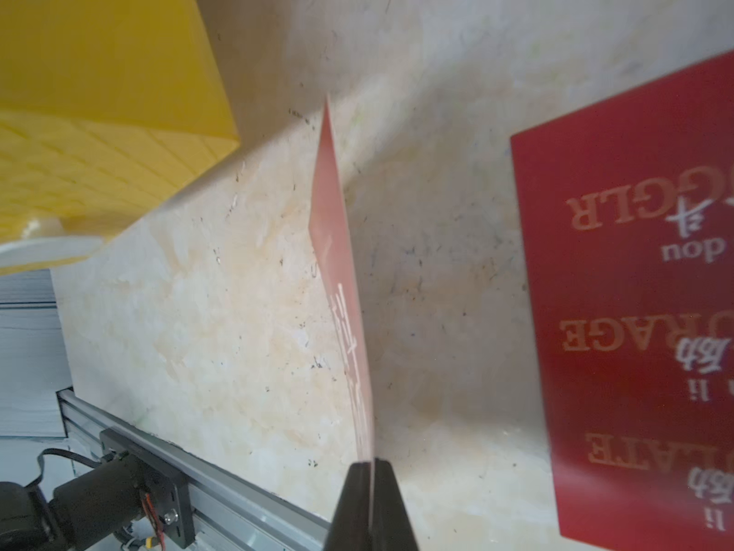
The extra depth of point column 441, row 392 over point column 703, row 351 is 4.6 cm.
